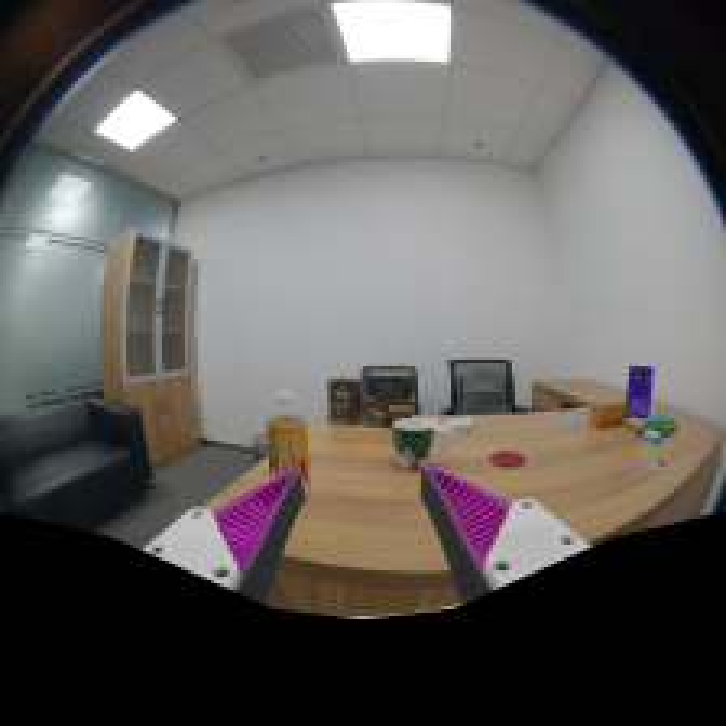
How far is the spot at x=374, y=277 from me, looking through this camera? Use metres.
About 1.991 metres from the camera.
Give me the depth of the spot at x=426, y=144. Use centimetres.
About 166.9 centimetres.
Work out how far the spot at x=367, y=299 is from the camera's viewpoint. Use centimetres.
Its depth is about 201.1 centimetres.
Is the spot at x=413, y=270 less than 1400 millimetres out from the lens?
No
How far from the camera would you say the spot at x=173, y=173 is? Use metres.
The depth is 1.536 metres.
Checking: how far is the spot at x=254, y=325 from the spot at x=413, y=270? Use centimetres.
Straight line: 129.3 centimetres.
